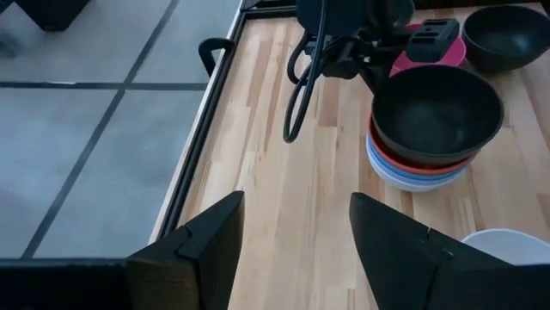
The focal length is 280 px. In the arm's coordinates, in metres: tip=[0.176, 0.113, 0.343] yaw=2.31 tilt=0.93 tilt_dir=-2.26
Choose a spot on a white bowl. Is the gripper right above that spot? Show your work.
White bowl: pixel (509, 244)
Going straight down, the gripper lands at: (329, 301)
Gap right in the picture ≈ 0.235 m
Gap up in the picture ≈ 0.055 m
Picture right, in the arm's axes = (cos(yaw), sin(yaw)) = (cos(2.31), sin(2.31)) = (-0.674, 0.739)
Picture up, in the arm's axes = (-sin(yaw), cos(yaw)) = (-0.739, -0.674)
Move = gap right · picture right + gap up · picture up = 0.235 · (-0.674, 0.739) + 0.055 · (-0.739, -0.674) = (-0.199, 0.137) m
Target = tip + move = (0.176, 0.113) + (-0.199, 0.137) = (-0.023, 0.250) m
Length of the move = √((-0.199)² + 0.137²) = 0.242 m
Lined up (within 0.02 m)? 0.242 ≥ 0.02, so no
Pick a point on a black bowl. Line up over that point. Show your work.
Black bowl: pixel (438, 111)
Going straight down, the gripper lands at: (329, 301)
Gap right in the picture ≈ 0.179 m
Gap up in the picture ≈ 0.225 m
Picture right, in the arm's axes = (cos(yaw), sin(yaw)) = (cos(2.31), sin(2.31)) = (-0.674, 0.739)
Picture up, in the arm's axes = (-sin(yaw), cos(yaw)) = (-0.739, -0.674)
Move = gap right · picture right + gap up · picture up = 0.179 · (-0.674, 0.739) + 0.225 · (-0.739, -0.674) = (-0.287, -0.019) m
Target = tip + move = (0.176, 0.113) + (-0.287, -0.019) = (-0.111, 0.094) m
Length of the move = √((-0.287)² + (-0.019)²) = 0.288 m
Lined up to begin with (within 0.02 m)? 0.288 ≥ 0.02, so no
